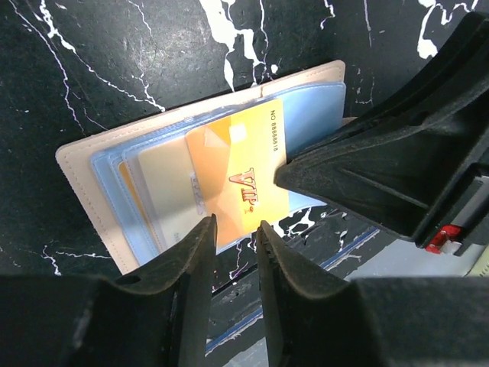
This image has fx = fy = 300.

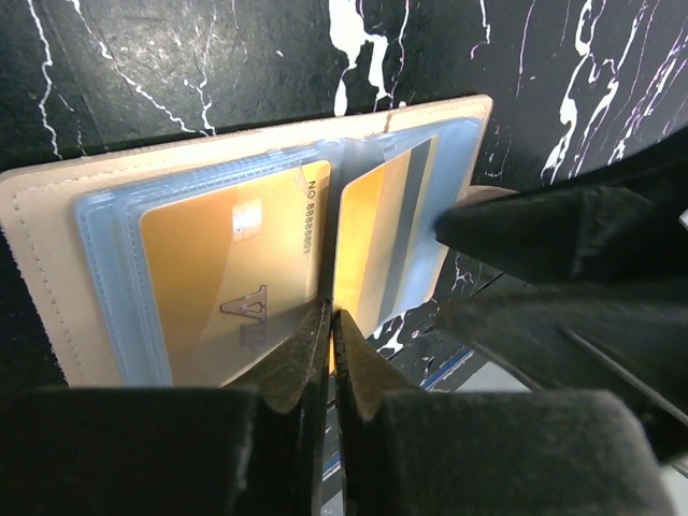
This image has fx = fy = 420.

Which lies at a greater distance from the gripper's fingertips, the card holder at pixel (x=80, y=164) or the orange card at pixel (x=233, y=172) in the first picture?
The card holder

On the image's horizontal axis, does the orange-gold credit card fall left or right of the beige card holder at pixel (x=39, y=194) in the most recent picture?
Right

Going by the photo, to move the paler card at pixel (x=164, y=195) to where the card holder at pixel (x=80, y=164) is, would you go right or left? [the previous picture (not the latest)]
Left

